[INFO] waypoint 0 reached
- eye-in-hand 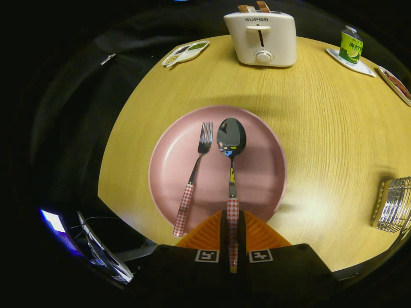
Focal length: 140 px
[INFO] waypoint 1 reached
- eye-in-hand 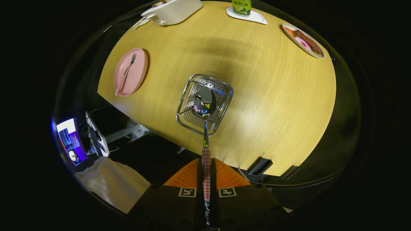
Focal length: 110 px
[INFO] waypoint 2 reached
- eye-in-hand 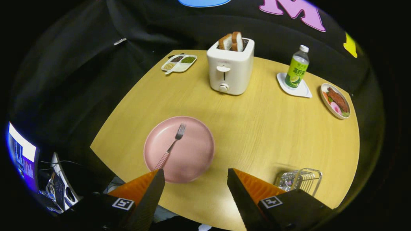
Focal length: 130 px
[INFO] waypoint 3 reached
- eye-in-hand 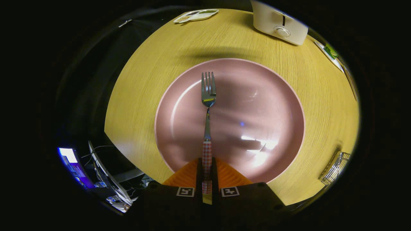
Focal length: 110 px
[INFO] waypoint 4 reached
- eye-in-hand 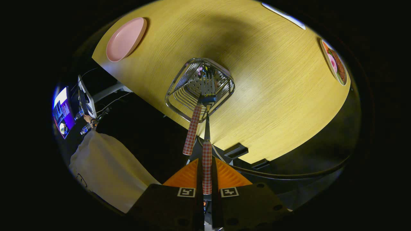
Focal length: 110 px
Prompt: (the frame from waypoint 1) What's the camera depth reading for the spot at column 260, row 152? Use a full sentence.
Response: Measured from the camera, the spot at column 260, row 152 is 271 millimeters away.

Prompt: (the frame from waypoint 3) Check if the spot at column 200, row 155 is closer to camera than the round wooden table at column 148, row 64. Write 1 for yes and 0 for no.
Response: 1

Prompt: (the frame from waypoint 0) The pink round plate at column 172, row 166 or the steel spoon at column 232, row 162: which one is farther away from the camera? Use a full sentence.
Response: Out of the pink round plate at column 172, row 166 and the steel spoon at column 232, row 162, the one further from the camera is the pink round plate.

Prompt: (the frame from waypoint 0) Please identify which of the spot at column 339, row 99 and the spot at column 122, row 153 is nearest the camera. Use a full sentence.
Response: Looking at the spot at column 339, row 99 and the spot at column 122, row 153, what sits nearer the lens is the spot at column 339, row 99.

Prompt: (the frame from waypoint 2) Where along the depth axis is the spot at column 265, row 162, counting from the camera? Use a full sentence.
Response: The estimated depth of the spot at column 265, row 162 from the camera is 290 millimeters.

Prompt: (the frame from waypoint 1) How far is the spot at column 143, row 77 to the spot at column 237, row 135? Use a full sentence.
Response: The segment joining the spot at column 143, row 77 and the spot at column 237, row 135 has a length of 350 millimeters.

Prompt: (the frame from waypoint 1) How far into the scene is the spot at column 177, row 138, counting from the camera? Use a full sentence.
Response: The spot at column 177, row 138 sits 316 millimeters from the camera.

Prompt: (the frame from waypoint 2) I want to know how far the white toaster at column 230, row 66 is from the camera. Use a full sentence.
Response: Judging by eye, the white toaster at column 230, row 66 is 330 millimeters from the camera.

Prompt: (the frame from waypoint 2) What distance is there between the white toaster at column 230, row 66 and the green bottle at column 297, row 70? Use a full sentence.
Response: The white toaster at column 230, row 66 and the green bottle at column 297, row 70 sit about 252 millimeters from each other.

